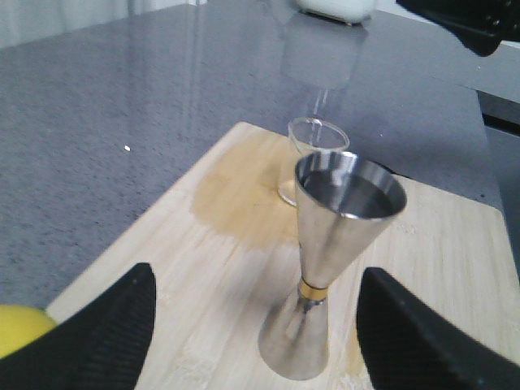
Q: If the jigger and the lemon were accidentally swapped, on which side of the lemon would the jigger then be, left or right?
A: left
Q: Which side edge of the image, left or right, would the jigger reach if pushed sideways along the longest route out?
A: left
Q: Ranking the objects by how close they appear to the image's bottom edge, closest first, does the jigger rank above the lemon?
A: no
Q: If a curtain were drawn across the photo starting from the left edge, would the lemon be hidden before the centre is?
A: yes
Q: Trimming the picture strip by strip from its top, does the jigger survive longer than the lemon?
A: no
